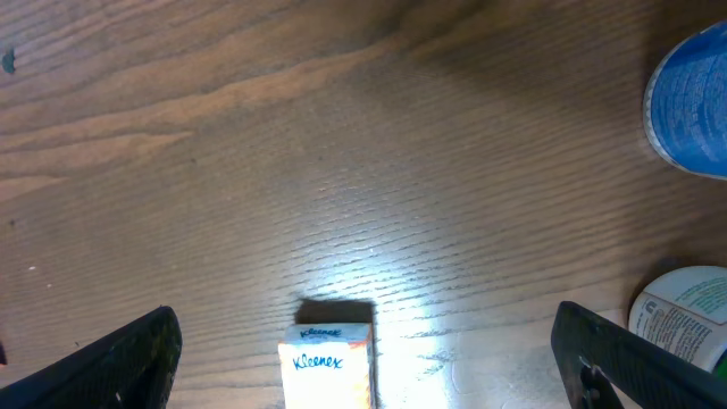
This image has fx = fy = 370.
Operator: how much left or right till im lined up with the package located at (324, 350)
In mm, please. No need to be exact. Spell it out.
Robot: left by twenty-one millimetres
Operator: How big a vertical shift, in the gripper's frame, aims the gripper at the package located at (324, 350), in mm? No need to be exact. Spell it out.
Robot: down by ninety-two millimetres
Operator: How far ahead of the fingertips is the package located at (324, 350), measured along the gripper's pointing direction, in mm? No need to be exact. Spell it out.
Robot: eighty-four millimetres
